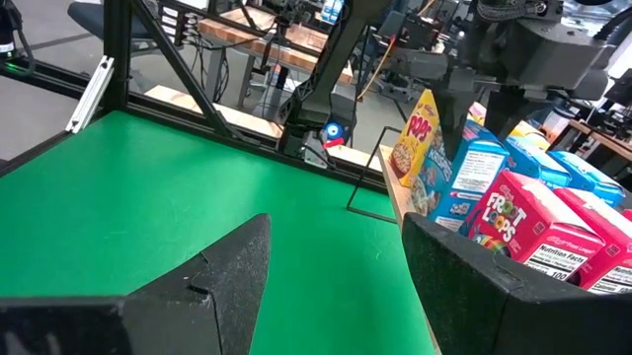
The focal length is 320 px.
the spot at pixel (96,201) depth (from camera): 0.43m
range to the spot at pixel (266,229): 0.10m
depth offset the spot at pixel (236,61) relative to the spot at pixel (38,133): 1.89m
